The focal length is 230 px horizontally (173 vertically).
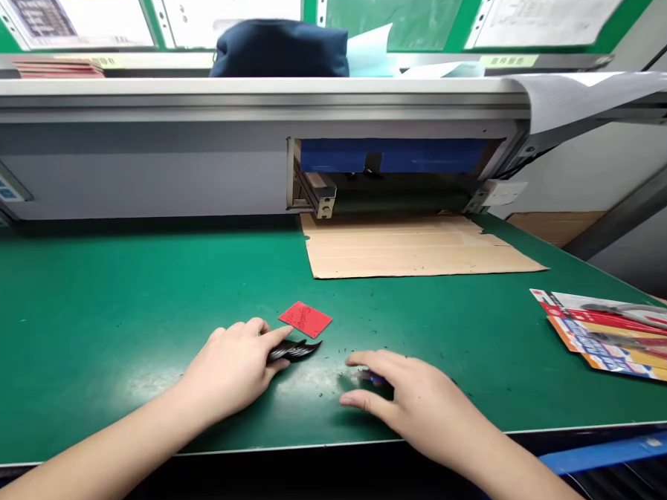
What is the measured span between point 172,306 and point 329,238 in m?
0.396

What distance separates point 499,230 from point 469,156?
10.96 inches

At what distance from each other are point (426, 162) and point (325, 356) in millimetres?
672

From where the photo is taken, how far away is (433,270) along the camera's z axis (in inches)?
21.24

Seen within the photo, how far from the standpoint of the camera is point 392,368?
0.255 metres

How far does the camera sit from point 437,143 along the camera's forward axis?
644 mm

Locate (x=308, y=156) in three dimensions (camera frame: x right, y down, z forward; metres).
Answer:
(-0.068, -0.331, 0.610)

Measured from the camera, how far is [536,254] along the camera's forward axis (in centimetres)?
63.7

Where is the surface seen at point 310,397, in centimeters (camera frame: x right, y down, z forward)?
(-3.0, 23.9, 29.3)

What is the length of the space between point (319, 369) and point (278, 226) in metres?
0.470

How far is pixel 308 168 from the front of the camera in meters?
0.640

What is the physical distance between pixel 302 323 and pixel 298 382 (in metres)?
0.102

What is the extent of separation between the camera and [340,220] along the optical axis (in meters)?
0.691

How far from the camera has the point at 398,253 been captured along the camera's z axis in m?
0.572

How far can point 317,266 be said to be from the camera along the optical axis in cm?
50.4

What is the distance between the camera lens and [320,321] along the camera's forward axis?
38.6cm

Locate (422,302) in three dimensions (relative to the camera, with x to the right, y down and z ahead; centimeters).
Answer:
(15.5, 12.4, 46.2)
